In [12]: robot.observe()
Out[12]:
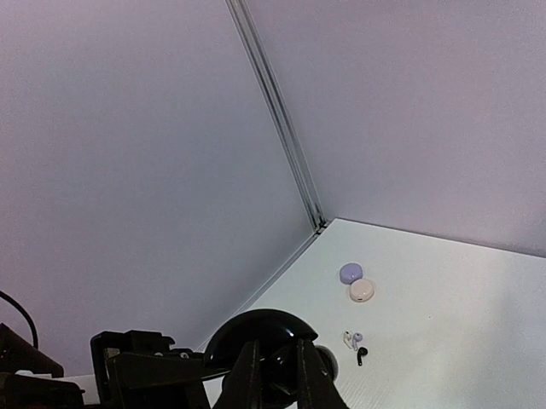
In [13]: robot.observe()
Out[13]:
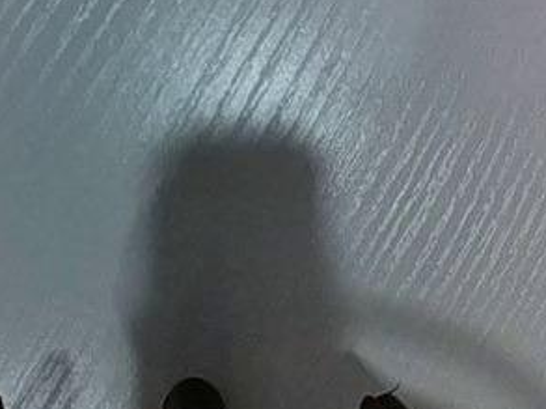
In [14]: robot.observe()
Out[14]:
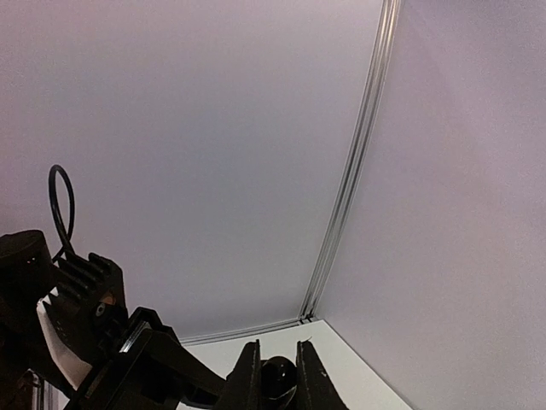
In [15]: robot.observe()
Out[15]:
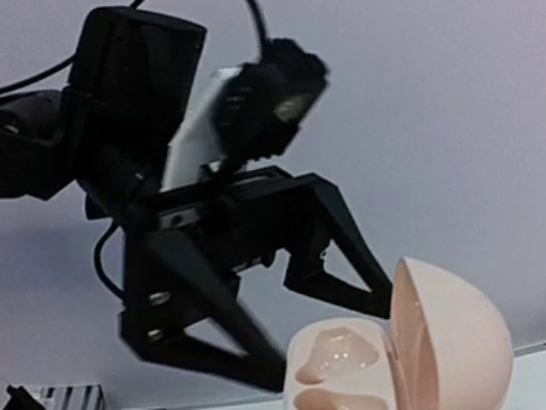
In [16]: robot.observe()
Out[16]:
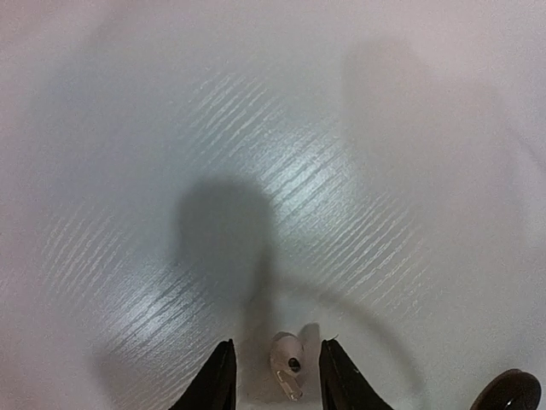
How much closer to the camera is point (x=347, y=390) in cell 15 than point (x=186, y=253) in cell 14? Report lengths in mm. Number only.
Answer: 503
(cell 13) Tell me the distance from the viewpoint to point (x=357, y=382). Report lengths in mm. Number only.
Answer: 135
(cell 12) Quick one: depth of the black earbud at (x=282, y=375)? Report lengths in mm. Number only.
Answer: 92
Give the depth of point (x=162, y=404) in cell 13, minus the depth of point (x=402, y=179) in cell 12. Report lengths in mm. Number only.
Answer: -440
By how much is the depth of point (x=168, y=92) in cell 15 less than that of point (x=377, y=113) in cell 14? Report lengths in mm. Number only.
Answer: 377
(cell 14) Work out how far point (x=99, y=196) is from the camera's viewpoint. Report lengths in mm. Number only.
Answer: 457
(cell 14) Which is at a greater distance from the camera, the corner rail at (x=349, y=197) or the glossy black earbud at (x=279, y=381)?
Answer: corner rail
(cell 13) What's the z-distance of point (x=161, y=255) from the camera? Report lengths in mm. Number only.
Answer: 131
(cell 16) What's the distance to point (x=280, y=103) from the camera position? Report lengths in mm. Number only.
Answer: 111
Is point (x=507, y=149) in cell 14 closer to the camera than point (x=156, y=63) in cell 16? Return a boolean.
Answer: false
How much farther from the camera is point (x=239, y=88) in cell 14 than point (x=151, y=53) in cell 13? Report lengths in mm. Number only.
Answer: 386
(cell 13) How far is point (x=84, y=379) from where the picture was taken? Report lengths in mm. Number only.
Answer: 133
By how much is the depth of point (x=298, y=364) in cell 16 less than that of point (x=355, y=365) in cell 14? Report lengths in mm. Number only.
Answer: 527
